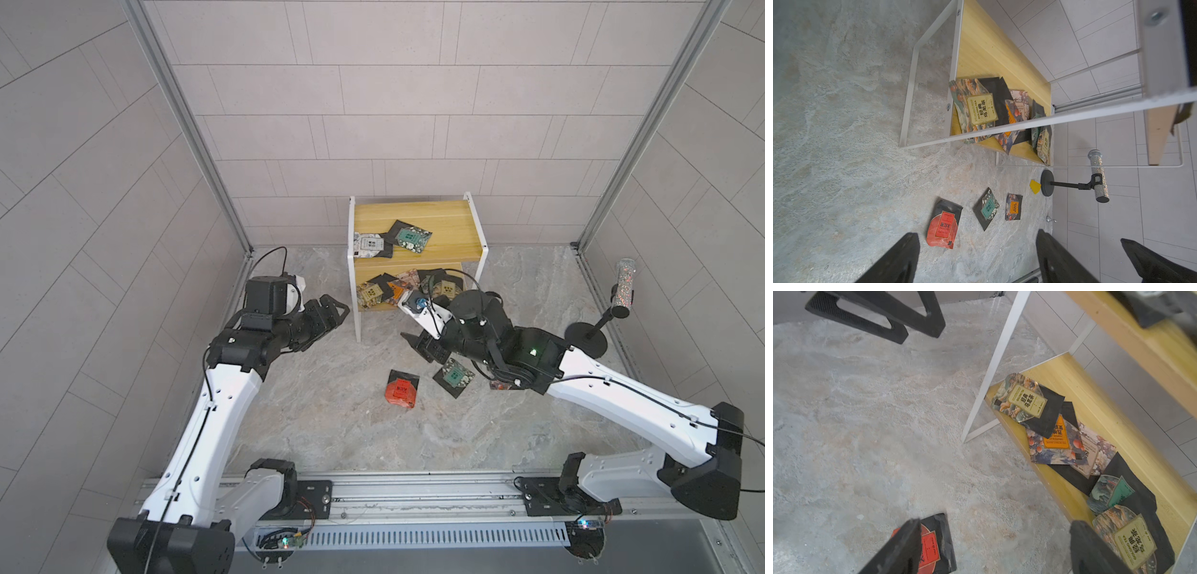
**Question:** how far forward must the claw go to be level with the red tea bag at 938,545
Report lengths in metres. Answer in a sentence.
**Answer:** Counting only the direction the gripper points, the red tea bag at 938,545 is ahead of the jaw tips by 0.145 metres.

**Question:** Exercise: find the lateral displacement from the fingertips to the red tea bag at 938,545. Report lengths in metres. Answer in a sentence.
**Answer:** Lining my fingers up with the red tea bag at 938,545 takes a sideways move of 0.088 metres to the left.

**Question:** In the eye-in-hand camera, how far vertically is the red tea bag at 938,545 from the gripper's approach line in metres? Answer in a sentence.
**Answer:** In the wrist camera image, the vertical offset of the red tea bag at 938,545 from the gripper's pointing line is 0.238 metres down.

